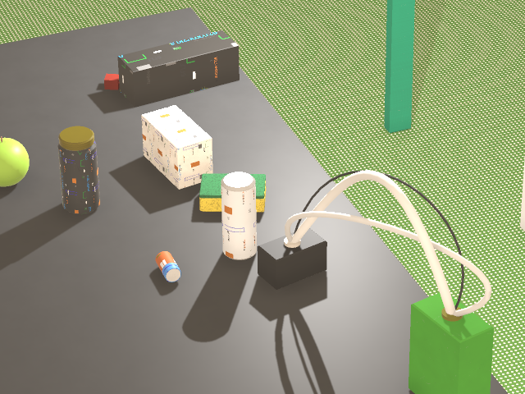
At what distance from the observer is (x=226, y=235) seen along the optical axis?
3.07 metres

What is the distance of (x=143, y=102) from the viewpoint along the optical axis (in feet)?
11.49

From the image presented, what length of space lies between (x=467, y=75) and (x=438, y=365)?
9.102 ft

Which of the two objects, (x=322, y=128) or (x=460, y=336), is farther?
(x=322, y=128)

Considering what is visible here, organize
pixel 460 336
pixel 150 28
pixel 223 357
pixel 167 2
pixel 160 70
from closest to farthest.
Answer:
pixel 460 336, pixel 223 357, pixel 160 70, pixel 150 28, pixel 167 2

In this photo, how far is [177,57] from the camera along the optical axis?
3.50m

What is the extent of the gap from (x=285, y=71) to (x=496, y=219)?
35.64 inches

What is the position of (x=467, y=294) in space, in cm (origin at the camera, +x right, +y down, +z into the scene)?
(47.1, 22.3, 455.4)

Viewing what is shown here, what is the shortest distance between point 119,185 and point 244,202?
0.33 meters

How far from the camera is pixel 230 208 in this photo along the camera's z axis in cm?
303.9

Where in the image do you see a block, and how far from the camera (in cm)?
(111, 81), 354.4 cm

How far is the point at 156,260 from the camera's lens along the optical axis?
3.07 metres

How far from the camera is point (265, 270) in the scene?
9.945 ft

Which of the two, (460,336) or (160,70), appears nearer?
(460,336)

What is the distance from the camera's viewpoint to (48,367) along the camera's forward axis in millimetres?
2868

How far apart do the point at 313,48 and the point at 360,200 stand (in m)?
0.80

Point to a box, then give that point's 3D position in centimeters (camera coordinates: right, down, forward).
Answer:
[176,146], at (-13.9, -8.2, 322.9)

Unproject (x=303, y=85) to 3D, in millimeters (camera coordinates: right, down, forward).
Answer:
(112, -301, 5385)

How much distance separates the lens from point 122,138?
11.188ft
